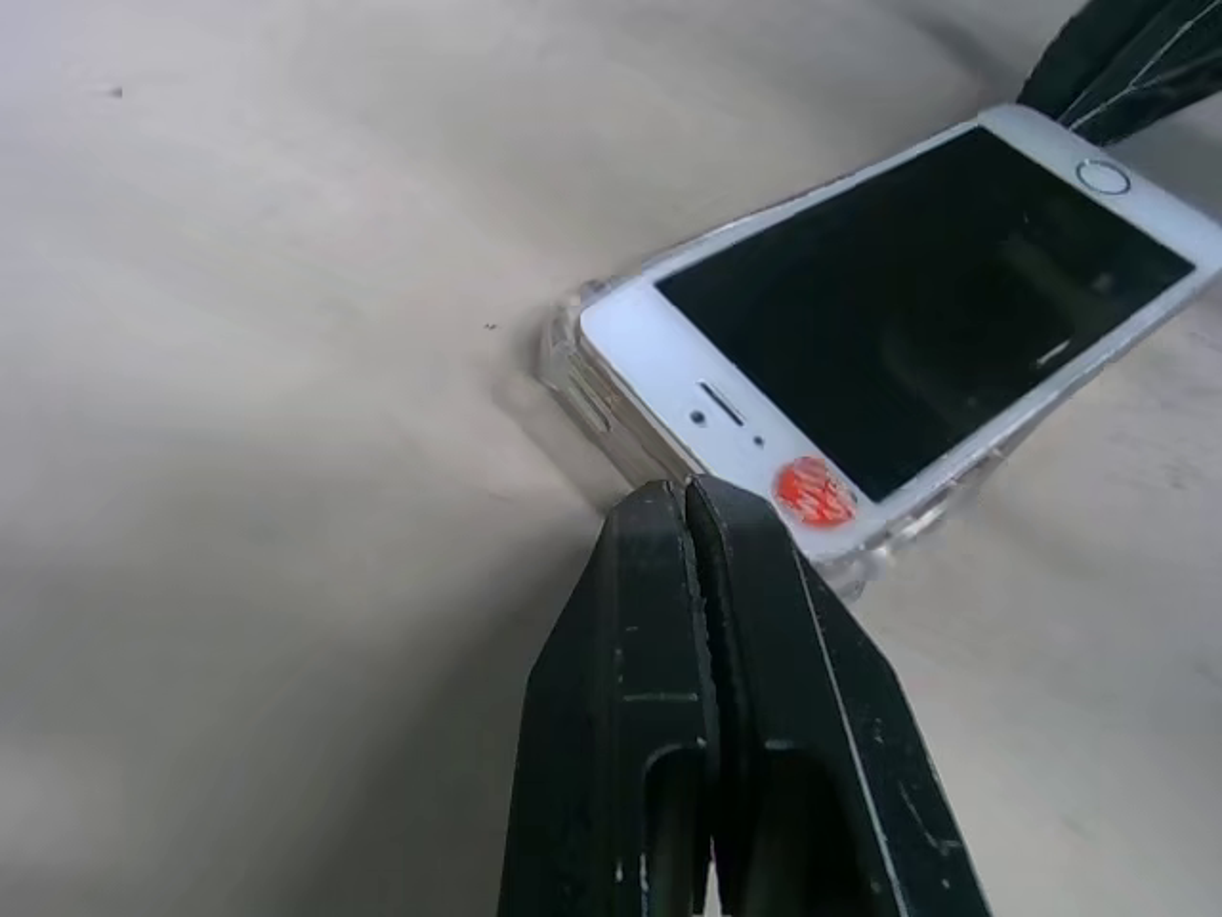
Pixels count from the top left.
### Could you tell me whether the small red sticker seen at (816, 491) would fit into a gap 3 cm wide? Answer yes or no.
Yes

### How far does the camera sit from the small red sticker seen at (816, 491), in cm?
10.7 cm

